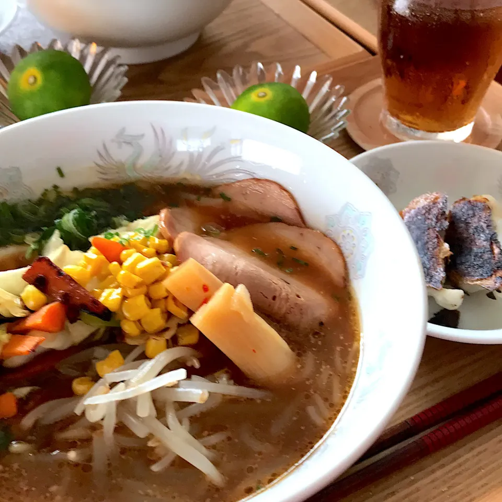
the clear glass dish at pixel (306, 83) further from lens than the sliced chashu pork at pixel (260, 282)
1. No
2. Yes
2
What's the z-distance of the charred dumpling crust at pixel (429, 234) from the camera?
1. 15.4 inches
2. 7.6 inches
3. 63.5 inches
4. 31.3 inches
1
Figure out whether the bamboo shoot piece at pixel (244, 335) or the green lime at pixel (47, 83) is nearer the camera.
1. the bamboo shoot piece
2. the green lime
1
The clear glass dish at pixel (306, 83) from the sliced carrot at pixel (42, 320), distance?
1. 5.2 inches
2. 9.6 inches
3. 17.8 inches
2
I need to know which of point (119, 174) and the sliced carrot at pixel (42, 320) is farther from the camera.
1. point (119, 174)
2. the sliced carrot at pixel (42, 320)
1
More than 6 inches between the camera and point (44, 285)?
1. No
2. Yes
2
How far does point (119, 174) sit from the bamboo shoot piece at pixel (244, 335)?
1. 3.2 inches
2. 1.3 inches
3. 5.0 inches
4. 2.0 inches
3
